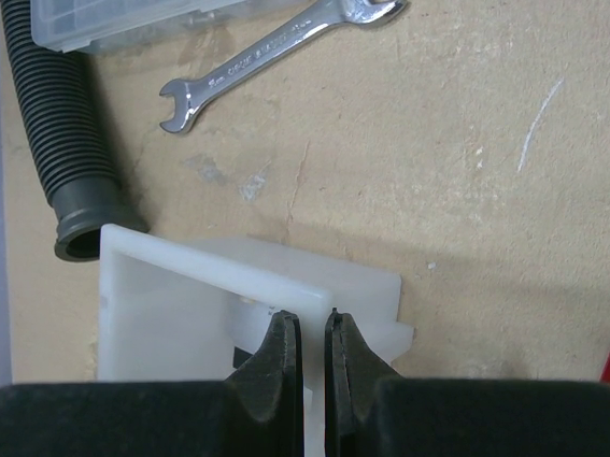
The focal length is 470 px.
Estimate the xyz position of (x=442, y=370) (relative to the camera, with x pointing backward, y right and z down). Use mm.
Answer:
(-200, 60, 62)

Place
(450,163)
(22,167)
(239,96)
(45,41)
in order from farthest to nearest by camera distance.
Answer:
1. (22,167)
2. (45,41)
3. (239,96)
4. (450,163)

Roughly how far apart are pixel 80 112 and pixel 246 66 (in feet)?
0.449

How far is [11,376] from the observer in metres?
0.485

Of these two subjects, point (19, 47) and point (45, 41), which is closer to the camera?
point (45, 41)

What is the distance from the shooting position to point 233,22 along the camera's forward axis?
0.263 m

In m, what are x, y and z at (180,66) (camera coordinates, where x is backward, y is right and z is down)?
(-0.292, -0.078, -0.101)

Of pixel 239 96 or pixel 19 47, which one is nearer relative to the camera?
pixel 239 96

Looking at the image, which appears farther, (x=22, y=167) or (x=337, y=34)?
(x=22, y=167)

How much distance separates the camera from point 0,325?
0.476 meters

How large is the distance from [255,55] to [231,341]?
0.524 feet

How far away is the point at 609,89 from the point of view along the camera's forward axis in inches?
6.24

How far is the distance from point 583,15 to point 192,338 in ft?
0.739

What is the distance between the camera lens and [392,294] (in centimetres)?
20.3

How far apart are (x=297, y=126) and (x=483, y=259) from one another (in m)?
0.114

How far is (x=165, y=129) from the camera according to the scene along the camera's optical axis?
300 millimetres

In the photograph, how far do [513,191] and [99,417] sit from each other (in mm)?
177

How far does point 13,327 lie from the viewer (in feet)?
1.516

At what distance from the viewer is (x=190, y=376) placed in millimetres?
253

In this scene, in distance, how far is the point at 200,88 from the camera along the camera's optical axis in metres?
0.278

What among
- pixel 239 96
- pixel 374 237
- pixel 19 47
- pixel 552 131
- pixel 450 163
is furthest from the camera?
pixel 19 47

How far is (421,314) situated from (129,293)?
13.2 centimetres

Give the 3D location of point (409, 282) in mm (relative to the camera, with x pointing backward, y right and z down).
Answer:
(-208, 47, 24)
